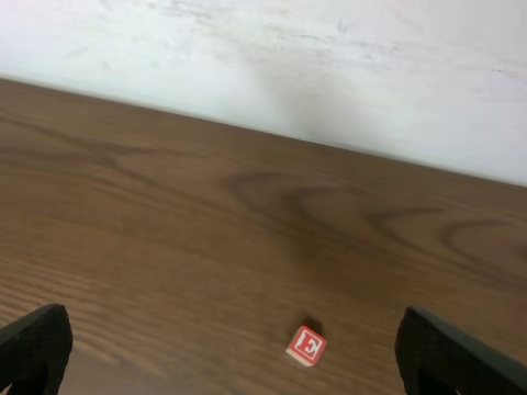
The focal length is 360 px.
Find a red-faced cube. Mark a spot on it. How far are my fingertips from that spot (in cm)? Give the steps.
Where the fingertips would meet: pixel (227, 324), depth ~ 9.5 cm
Red-faced cube: pixel (307, 345), depth ~ 37.6 cm
Ahead = object depth - fingertip depth = 37.6 - 9.5 = 28.1 cm
Right of the fingertips ~ 8.2 cm
Down from the fingertips ~ 12.2 cm
Straight-line distance = sqrt(ahead**2 + right**2 + down**2) = sqrt(28.1**2 + 8.2**2 + 12.2**2) = 31.7 cm
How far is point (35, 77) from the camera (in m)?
0.63
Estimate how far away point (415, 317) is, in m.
0.09
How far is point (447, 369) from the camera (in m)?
0.07
